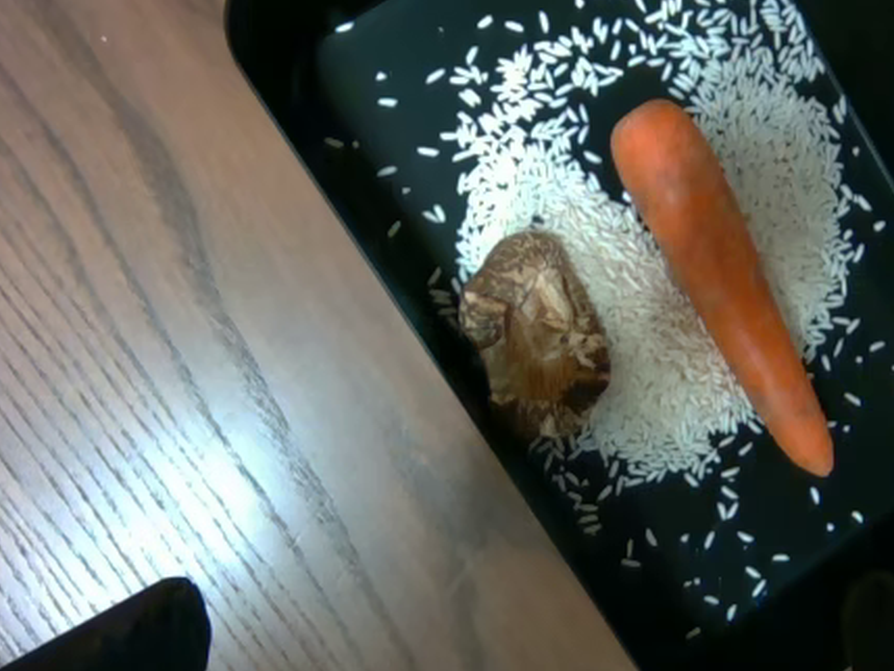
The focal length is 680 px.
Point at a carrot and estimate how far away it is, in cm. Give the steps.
Location: (669, 165)
Endpoints: (635, 109), (833, 466)
Apparent size = sqrt((833 - 635)^2 + (466 - 109)^2) = 408 px
Physical size ≈ 13.6 cm
Depth = focal length * physical size / apparent size = 680 * 13.6 / 408 = 22.7 cm
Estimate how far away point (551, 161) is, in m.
0.229
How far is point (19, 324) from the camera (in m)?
0.213
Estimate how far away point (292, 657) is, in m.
0.230
